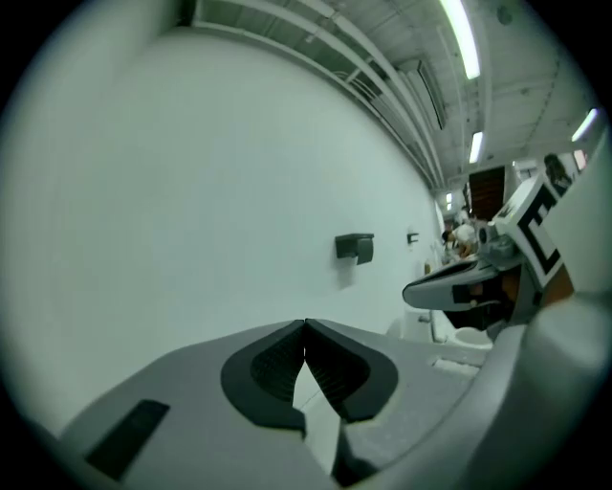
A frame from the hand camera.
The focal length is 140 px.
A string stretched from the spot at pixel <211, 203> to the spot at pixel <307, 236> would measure 34.6 cm.
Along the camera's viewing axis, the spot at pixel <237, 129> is 41.7 cm out.
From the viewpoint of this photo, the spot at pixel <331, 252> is 61.9 cm away.
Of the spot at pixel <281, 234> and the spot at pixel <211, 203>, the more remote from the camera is the spot at pixel <281, 234>.
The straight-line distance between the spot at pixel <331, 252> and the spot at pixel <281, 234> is 24.3 cm.
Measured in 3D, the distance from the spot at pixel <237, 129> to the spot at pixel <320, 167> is 39.4 cm.
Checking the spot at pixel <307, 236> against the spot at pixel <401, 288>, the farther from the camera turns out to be the spot at pixel <401, 288>.
